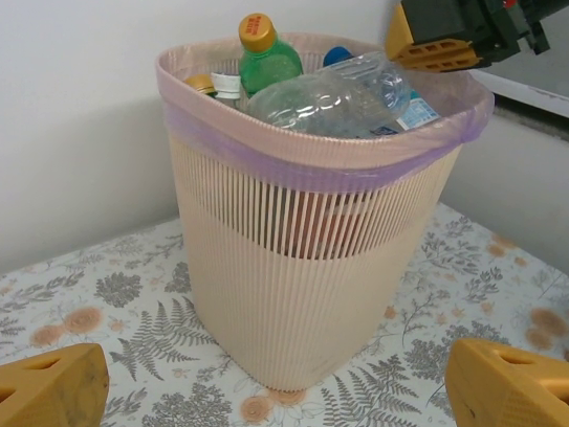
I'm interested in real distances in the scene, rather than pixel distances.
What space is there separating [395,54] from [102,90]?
389mm

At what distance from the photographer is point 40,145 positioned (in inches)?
20.44

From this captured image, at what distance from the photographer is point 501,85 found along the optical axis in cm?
73.1

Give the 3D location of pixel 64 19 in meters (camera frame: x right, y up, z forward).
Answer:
(-0.255, 0.226, 0.462)

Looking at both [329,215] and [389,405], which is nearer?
[329,215]

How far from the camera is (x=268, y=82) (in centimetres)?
38.2

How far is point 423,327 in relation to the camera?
20.66 inches

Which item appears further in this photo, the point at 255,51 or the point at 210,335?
the point at 210,335

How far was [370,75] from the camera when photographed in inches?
14.26

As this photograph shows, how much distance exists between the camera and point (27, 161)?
51.9 cm

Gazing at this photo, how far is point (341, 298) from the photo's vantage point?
1.162ft

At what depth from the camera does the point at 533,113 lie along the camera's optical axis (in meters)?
0.730

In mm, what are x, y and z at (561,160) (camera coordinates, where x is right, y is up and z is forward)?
(474, 91, 719)

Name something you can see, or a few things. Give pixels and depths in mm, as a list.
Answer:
- beige ribbed basket [303,271]: 319 mm

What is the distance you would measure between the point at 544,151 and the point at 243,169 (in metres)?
0.668

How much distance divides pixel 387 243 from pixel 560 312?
0.387 m

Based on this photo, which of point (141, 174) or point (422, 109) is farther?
point (141, 174)

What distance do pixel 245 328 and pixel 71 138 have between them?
0.356m
